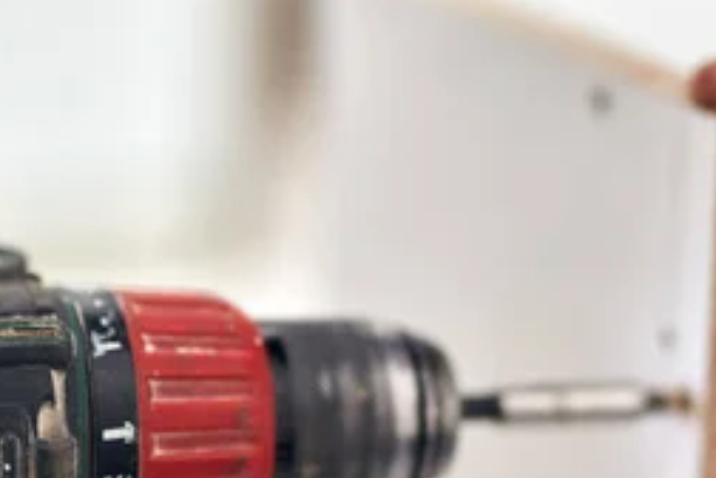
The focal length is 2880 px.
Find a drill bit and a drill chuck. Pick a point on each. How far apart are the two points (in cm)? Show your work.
Drill bit: at (575, 402), depth ≈ 64.6 cm
Drill chuck: at (359, 413), depth ≈ 60.4 cm
Gap across the image ≈ 4.8 cm
Depth gap = 64.6 - 60.4 = 4.2 cm
Straight-line distance = √(gap across the image² + depth gap²) = √(4.8² + 4.2²) = 6.4 cm
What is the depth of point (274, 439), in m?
0.597
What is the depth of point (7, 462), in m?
0.557
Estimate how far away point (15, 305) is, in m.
0.575
